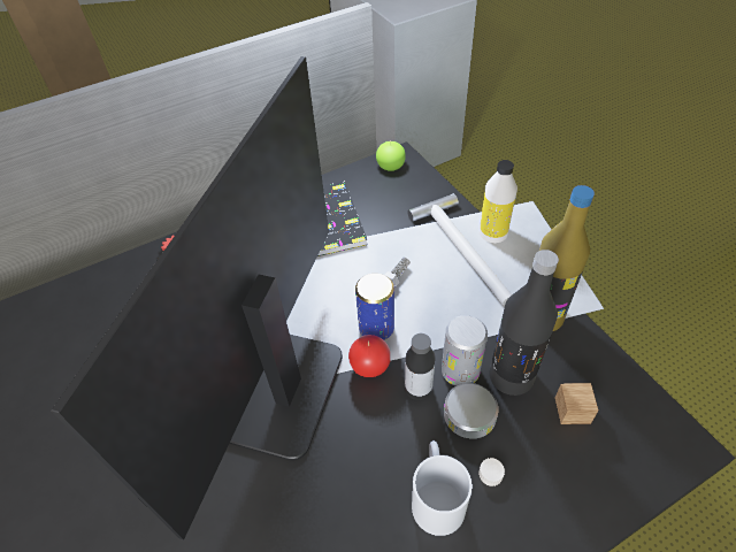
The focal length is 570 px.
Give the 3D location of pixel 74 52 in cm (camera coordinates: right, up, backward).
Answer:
(-128.1, 97.5, -248.5)

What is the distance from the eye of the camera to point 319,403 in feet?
3.11

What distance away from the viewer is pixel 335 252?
117.9 centimetres

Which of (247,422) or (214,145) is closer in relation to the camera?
(247,422)

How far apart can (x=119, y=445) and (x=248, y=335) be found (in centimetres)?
27.1

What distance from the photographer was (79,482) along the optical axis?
2.913 feet

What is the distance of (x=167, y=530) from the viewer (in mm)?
836

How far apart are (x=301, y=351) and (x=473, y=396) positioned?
1.014 feet

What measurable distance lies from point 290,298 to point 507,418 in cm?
40.4

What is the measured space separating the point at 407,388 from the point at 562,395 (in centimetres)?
24.7

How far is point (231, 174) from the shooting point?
2.142ft

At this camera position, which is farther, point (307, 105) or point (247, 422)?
point (247, 422)

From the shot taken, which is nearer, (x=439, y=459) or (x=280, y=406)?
(x=439, y=459)

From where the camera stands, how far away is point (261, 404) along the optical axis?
95.0 cm

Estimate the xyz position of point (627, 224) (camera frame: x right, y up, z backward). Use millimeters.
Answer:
(1041, 205, -2287)

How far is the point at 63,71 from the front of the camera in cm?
251.6

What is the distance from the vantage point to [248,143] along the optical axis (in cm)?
67.9
